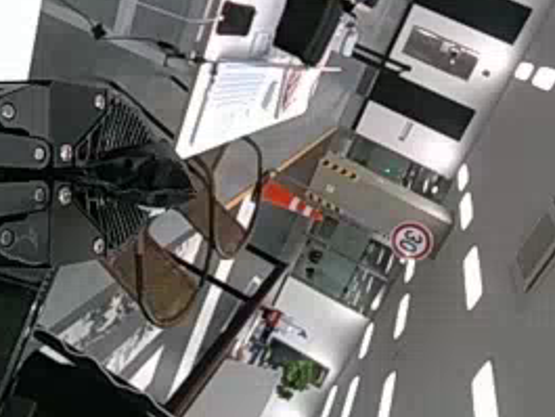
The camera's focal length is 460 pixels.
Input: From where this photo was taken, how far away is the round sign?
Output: around 5.3 m
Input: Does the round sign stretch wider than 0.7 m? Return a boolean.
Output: false
